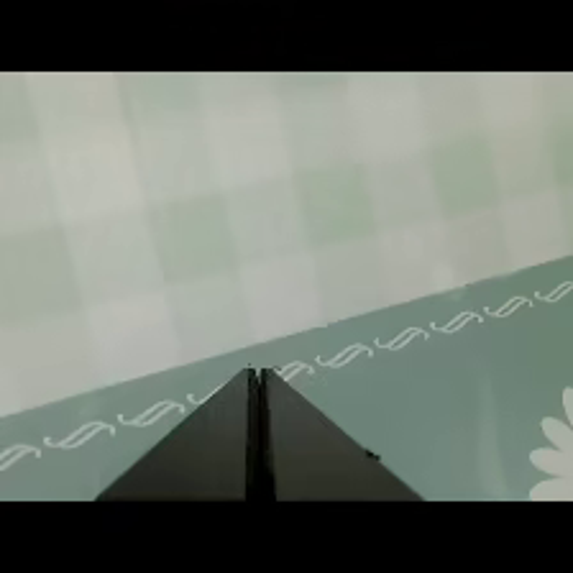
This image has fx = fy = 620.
### What's the camera's distance to point 175,315 in m?
0.302 m

### What's the camera's distance to point 392,379 in m?
0.336 m

### What's the camera's distance to point 479,395 in m?
0.351 m

### What's the camera's distance to point 80,126 in m?
0.284 m

### What's the camera's distance to point 392,300 in m?
0.334 m

### What's the camera's distance to point 336,262 in m?
0.323 m

### Let me know whether point 144,211 is farther from the camera than 0.7 m.
Nope

